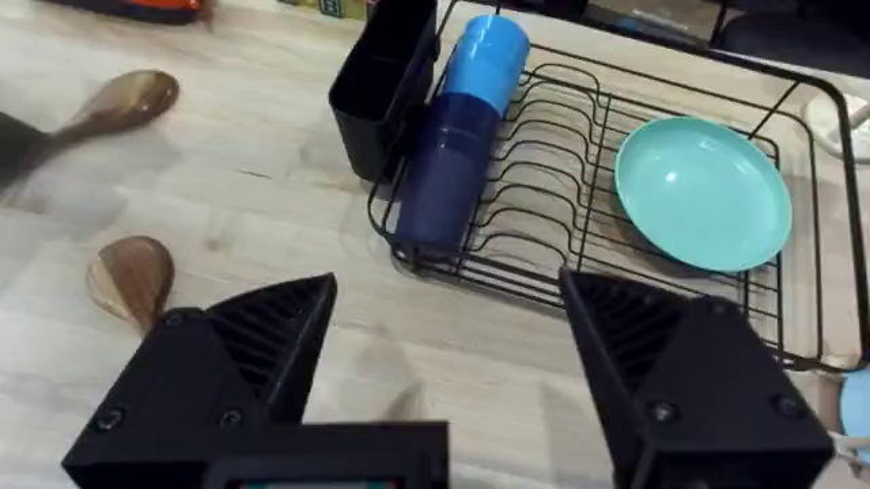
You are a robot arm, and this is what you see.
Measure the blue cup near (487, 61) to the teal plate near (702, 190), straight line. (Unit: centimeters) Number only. 25.8
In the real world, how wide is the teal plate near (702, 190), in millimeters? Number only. 177
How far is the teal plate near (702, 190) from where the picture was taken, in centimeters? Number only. 51.3
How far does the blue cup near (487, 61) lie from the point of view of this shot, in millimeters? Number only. 476
